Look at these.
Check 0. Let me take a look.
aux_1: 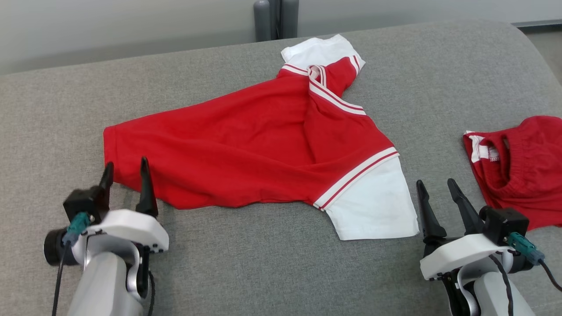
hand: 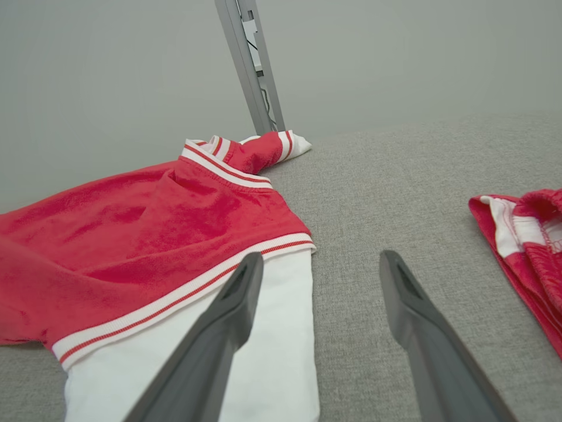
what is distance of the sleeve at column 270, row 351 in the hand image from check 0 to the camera around 5.6 inches
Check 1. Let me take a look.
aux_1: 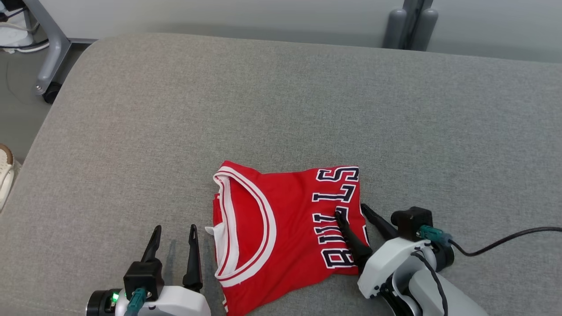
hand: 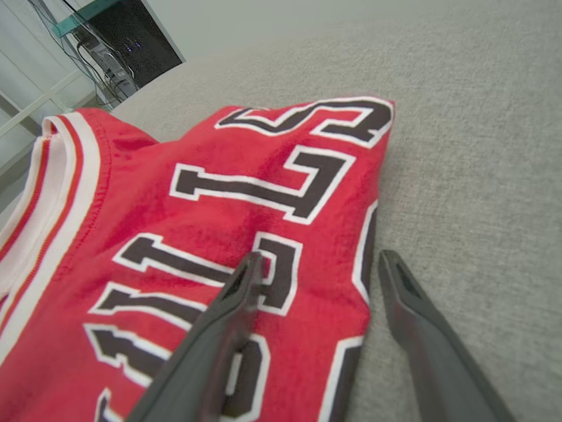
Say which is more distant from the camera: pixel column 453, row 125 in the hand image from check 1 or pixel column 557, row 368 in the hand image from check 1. pixel column 453, row 125 in the hand image from check 1
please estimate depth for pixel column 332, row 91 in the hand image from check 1 around 7.5 inches
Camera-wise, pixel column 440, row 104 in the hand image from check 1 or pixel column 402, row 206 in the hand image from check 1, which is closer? pixel column 402, row 206 in the hand image from check 1
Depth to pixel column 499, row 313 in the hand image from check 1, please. around 2.6 inches
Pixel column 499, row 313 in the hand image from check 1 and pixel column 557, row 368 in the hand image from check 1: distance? around 0.6 inches
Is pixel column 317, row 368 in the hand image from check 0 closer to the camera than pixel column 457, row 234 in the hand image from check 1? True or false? false
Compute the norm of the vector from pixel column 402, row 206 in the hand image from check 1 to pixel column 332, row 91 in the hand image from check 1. around 4.6 inches
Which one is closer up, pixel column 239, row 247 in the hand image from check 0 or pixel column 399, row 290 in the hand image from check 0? pixel column 399, row 290 in the hand image from check 0
